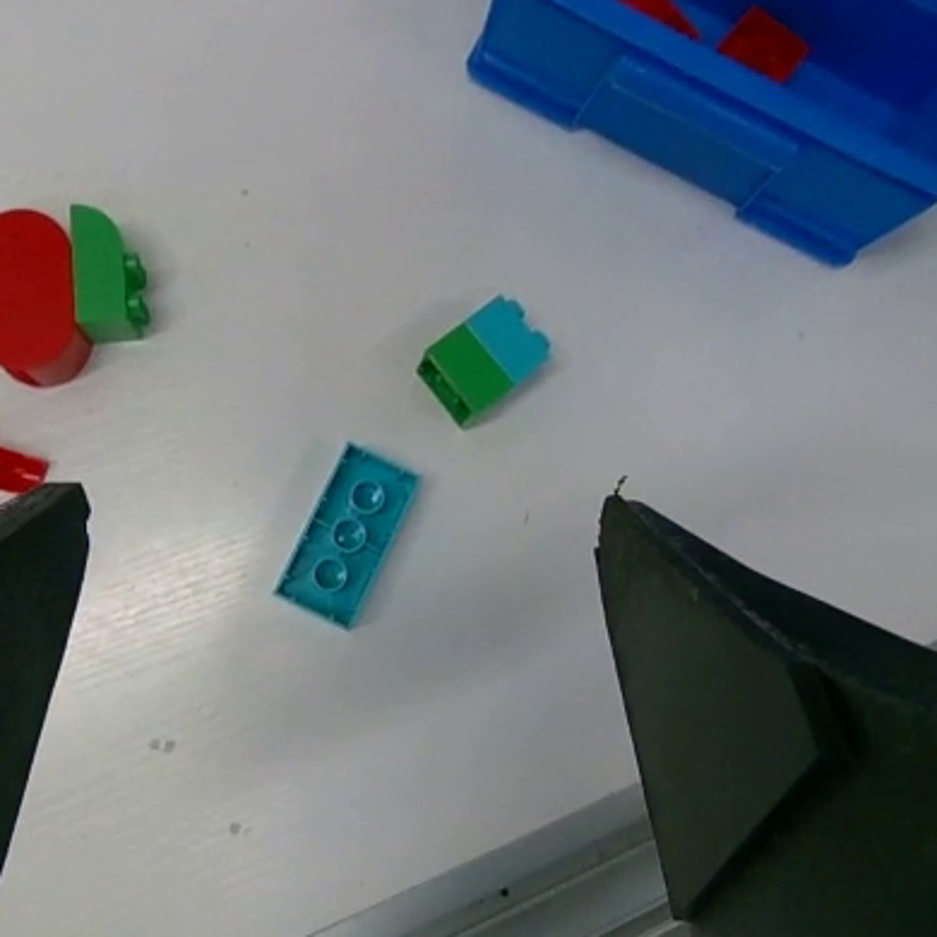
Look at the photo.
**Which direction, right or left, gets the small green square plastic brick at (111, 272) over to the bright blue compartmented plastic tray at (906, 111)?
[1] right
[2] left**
1

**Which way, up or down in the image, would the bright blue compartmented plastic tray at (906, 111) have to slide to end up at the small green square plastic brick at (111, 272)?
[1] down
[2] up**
1

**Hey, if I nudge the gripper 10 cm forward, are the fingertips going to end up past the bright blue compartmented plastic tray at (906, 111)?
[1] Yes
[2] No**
2

